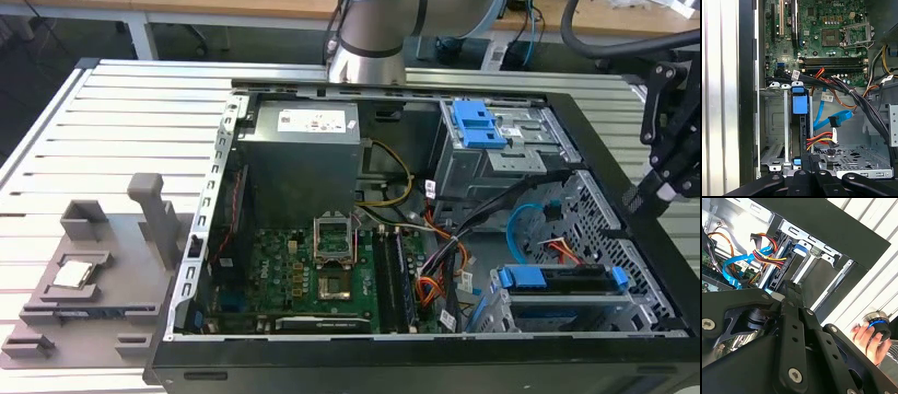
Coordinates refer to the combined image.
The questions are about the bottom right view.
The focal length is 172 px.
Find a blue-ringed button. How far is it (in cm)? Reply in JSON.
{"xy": [877, 324], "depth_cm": 43.9}
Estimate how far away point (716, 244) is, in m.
0.364
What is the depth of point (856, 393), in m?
0.067
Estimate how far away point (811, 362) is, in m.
0.083
